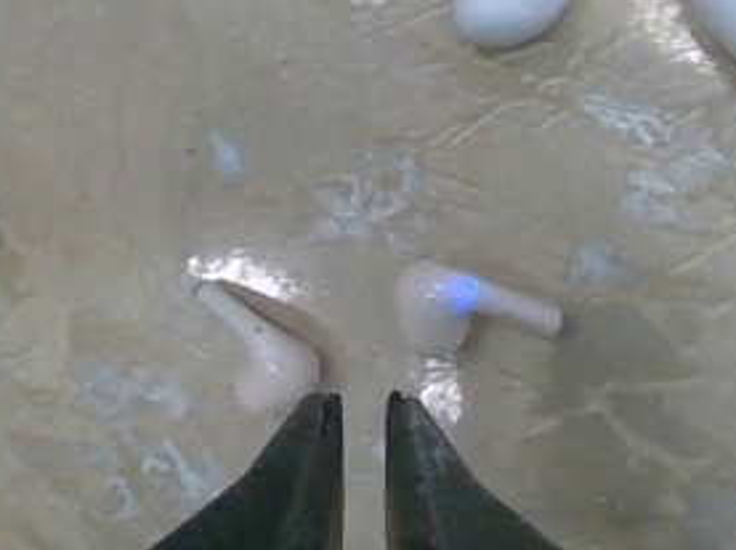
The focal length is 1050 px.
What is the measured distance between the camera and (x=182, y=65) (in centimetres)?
21.5

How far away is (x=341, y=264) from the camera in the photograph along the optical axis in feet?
0.686

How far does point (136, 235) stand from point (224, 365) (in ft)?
0.108

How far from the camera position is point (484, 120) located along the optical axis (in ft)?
0.656

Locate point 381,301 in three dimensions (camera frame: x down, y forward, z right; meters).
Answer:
(0.005, 0.208, 0.003)

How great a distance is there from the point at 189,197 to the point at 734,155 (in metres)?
0.107

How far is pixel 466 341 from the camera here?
20.4cm

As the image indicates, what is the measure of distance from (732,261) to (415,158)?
62 millimetres

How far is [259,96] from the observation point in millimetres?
211

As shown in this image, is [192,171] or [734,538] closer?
[734,538]

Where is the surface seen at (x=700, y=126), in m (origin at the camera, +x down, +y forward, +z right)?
(-0.027, 0.190, 0.060)

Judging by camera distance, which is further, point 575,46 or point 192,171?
point 192,171

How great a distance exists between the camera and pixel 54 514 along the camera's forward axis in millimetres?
230

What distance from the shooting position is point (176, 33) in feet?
0.704

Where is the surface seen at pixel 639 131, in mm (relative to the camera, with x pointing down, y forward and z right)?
(-26, 193, 50)

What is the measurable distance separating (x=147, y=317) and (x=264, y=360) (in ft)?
0.099

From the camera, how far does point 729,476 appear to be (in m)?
0.193

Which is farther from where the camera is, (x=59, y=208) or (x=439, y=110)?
(x=59, y=208)

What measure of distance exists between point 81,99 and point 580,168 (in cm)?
10.5

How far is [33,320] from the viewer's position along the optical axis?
0.747ft
